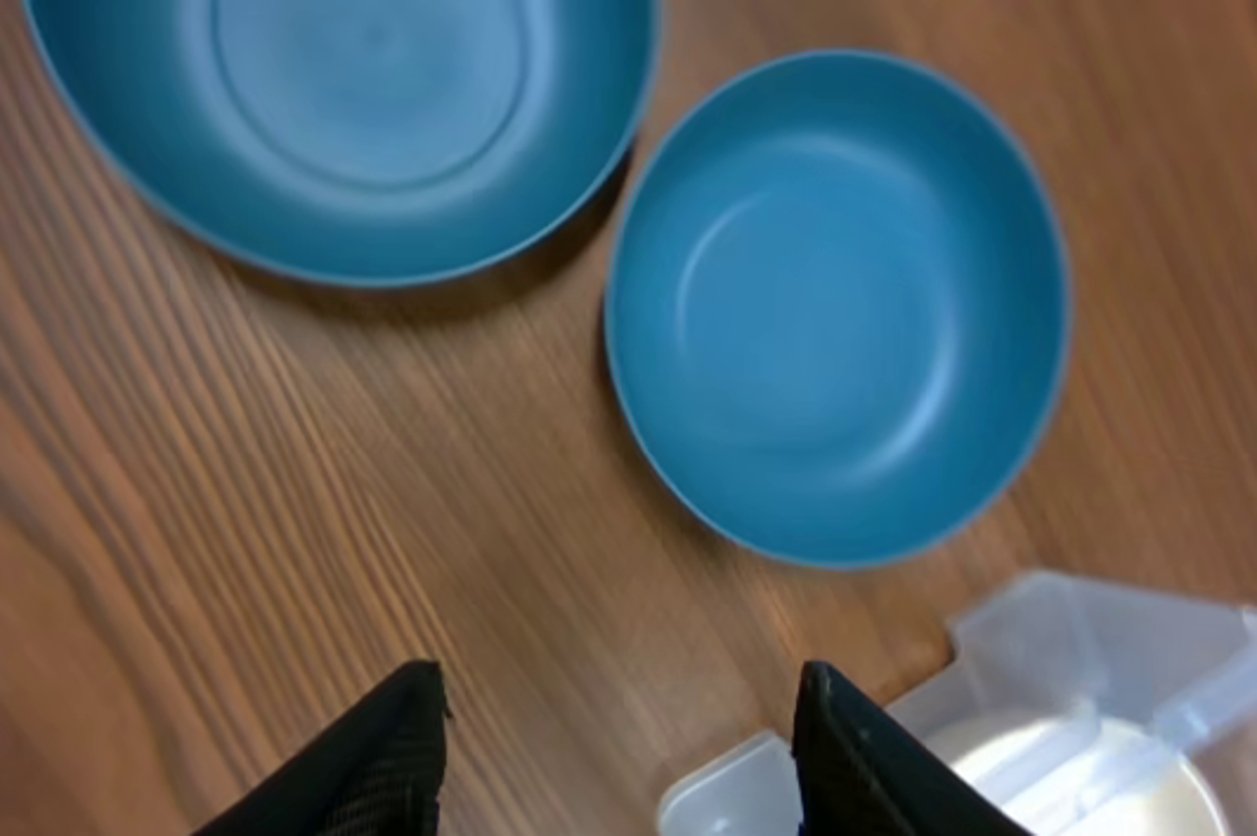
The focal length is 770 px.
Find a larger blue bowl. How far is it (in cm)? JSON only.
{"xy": [343, 107], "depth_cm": 29.5}
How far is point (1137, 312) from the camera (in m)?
0.389
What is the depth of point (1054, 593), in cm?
36.5
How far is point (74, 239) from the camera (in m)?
0.276
